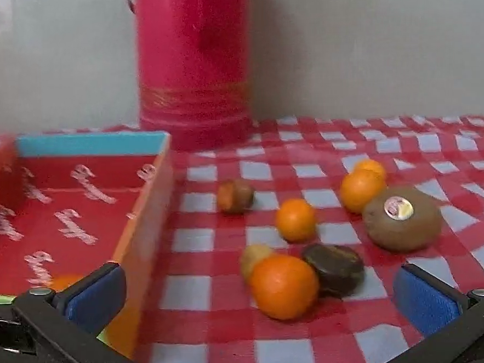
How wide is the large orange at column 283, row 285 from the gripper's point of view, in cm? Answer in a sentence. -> Side to side, the width of the large orange at column 283, row 285 is about 3.6 centimeters.
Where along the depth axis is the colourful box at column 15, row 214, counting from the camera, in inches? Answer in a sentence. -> The colourful box at column 15, row 214 sits 12.7 inches from the camera.
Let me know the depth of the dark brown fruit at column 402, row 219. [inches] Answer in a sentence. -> The dark brown fruit at column 402, row 219 sits 10.5 inches from the camera.
